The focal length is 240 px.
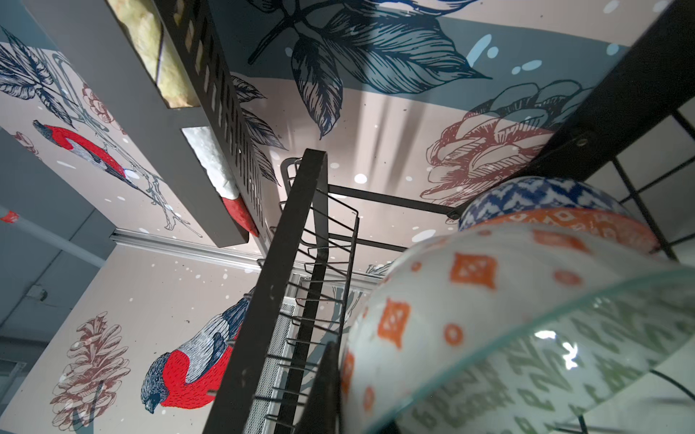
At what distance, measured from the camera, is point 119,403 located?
0.584 meters

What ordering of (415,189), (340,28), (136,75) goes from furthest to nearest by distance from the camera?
(415,189) → (340,28) → (136,75)

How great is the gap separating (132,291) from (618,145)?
1005mm

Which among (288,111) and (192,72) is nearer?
(192,72)

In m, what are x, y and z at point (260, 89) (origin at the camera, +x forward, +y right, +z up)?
(0.333, -0.117, 0.159)

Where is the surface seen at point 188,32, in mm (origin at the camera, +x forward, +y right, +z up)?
(160, -104, 112)

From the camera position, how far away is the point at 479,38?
0.791ft

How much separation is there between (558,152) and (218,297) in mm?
803

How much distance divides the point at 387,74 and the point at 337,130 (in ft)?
0.341

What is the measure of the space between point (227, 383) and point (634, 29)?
1.291ft

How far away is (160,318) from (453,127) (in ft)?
2.758

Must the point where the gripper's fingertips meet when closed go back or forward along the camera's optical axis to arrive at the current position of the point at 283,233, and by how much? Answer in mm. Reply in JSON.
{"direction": "forward", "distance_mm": 76}

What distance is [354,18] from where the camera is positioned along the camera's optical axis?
249 mm

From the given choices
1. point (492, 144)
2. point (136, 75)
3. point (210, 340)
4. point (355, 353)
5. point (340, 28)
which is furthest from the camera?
point (210, 340)

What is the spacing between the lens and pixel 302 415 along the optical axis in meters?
0.061

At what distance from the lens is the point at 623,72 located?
0.139 meters

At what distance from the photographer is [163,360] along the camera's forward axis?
24.86 inches

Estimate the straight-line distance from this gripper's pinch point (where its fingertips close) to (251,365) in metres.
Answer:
0.066

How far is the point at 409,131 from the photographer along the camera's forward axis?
0.340 m

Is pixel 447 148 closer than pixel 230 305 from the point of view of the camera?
Yes

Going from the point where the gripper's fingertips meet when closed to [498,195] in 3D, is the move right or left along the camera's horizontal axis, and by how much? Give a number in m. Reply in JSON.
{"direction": "right", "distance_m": 0.105}

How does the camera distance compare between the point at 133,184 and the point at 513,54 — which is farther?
the point at 133,184

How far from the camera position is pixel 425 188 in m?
0.417

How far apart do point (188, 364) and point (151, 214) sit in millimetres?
388

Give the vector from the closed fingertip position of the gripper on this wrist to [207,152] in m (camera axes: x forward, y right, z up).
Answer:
(0.104, -0.112, 0.097)

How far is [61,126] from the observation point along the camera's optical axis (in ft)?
1.526

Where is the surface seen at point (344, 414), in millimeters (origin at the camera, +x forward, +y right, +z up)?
(63, -1, -49)
